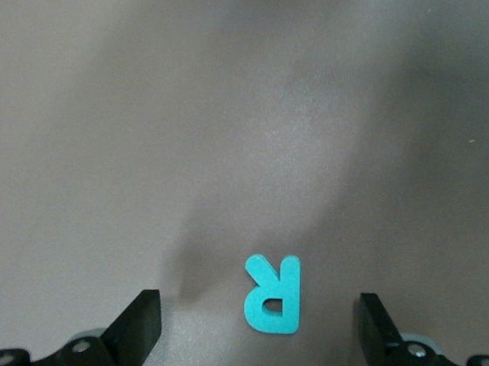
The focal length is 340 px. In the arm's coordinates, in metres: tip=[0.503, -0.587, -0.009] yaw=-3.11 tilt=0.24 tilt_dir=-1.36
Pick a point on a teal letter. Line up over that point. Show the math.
Teal letter: at (281, 287)
Spot straight below the gripper: (260, 309)
Offset right in the picture ≈ 0.011 m
Offset up in the picture ≈ 0.013 m
Picture right, in the arm's axes = (cos(yaw), sin(yaw)) = (cos(-3.11), sin(-3.11)) = (-1.000, -0.032)
Picture up, in the arm's axes = (-sin(yaw), cos(yaw)) = (0.032, -1.000)
Move = offset right * picture right + offset up * picture up = 0.011 * (-1.000, -0.032) + 0.013 * (0.032, -1.000) = (-0.011, -0.013) m
Target = tip + move = (0.503, -0.587) + (-0.011, -0.013) = (0.492, -0.600) m
Distance to move = sqrt((-0.011)^2 + (-0.013)^2) = 0.017 m
Lined up already (within 0.02 m)? 0.017 < 0.02, so yes
